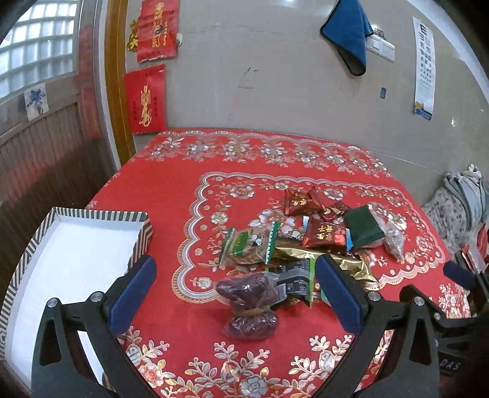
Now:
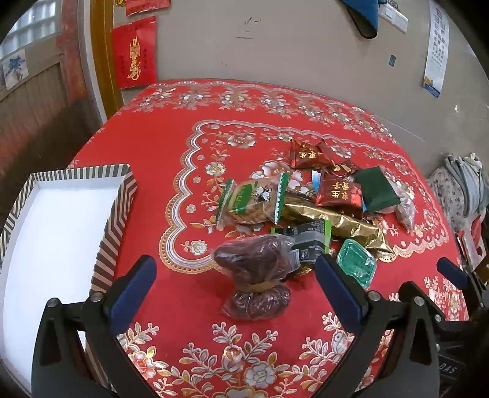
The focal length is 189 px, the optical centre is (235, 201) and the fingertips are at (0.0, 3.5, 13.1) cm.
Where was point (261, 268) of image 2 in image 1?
[253, 297]
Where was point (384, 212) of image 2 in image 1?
[370, 246]
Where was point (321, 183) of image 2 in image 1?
[308, 228]
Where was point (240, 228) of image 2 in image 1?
[239, 268]
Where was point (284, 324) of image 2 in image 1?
[275, 345]
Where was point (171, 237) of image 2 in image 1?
[181, 274]
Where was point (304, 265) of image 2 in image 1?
[292, 296]
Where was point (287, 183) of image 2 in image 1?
[278, 230]
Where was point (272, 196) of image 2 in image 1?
[264, 242]
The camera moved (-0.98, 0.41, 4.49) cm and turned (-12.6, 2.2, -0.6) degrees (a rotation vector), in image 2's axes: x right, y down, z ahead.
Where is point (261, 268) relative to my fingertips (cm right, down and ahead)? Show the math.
Match in image 1: (253, 297)
Lens distortion: too large to triangulate
Depth by eye ≈ 12.5 cm
Right of the camera ≈ 1.9 cm
Down from the camera ≈ 4.7 cm
Offset = (right, down, depth) − fingertips = (1.9, 4.7, 12.5) − (0.0, 3.5, 13.1) = (1.9, 1.2, -0.6) cm
Between the fingers? maybe
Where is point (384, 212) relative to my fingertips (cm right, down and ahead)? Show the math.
Match in image 1: (370, 246)
Lens distortion: too large to triangulate
Depth by eye ≈ 21.9 cm
Right of the camera ≈ 22.5 cm
Down from the camera ≈ 1.7 cm
Offset = (right, down, depth) − fingertips = (22.5, 1.7, 21.9) − (0.0, 3.5, 13.1) = (22.5, -1.8, 8.8) cm
Between the fingers? no
